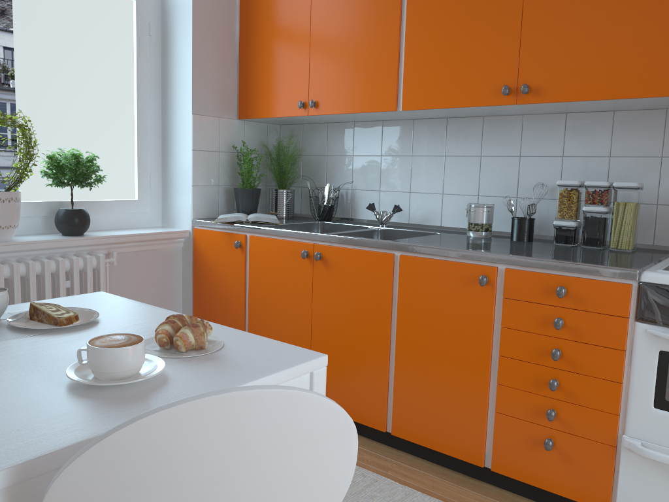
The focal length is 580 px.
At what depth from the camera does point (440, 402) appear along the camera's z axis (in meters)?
2.22

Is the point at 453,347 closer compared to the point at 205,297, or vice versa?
the point at 453,347

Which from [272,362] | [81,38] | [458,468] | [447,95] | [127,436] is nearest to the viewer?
[127,436]

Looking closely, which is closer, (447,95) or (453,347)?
(453,347)

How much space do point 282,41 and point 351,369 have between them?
1.70m

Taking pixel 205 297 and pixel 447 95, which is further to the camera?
pixel 205 297

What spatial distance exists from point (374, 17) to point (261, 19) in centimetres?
74

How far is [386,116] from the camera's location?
2.87 m

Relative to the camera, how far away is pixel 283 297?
270 centimetres

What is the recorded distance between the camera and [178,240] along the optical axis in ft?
10.2

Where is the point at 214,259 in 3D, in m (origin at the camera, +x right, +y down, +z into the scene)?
(-0.53, 0.08, 3.00)

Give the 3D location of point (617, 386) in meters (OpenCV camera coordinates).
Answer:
(0.94, 0.44, 1.81)

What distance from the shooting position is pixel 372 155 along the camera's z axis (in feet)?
10.3

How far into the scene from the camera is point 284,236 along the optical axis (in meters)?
2.67

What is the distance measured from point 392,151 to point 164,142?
1250mm

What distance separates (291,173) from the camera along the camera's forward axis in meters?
3.31

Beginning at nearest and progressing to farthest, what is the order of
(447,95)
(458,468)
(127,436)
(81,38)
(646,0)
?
(127,436) → (646,0) → (458,468) → (447,95) → (81,38)

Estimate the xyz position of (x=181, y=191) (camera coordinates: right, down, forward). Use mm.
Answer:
(-730, -288, 3128)

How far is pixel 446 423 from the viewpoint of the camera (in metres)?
2.21

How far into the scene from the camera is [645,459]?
5.83ft

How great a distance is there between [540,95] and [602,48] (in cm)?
25

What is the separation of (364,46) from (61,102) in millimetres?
1451

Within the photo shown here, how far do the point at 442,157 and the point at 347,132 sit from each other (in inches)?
23.8
